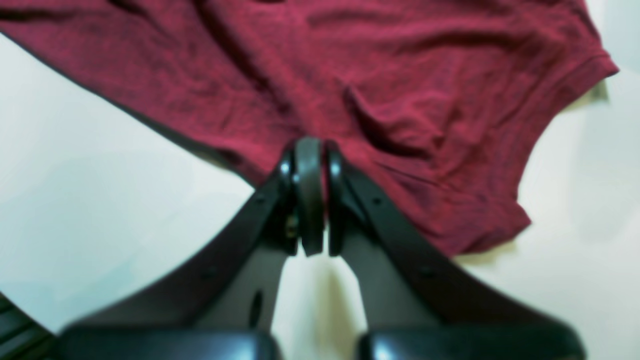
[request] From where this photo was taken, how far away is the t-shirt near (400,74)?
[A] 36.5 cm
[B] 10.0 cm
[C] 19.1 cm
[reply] C
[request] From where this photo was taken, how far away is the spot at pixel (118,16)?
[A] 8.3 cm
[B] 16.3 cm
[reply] B
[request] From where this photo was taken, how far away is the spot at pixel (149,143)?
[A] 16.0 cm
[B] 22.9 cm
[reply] A
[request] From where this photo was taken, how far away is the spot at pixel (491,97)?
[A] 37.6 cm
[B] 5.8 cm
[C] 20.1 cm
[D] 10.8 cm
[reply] C
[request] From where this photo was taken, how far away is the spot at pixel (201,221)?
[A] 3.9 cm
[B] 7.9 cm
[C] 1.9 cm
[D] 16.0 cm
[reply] D
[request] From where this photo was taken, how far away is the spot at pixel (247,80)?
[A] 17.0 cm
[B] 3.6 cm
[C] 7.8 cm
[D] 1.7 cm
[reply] A
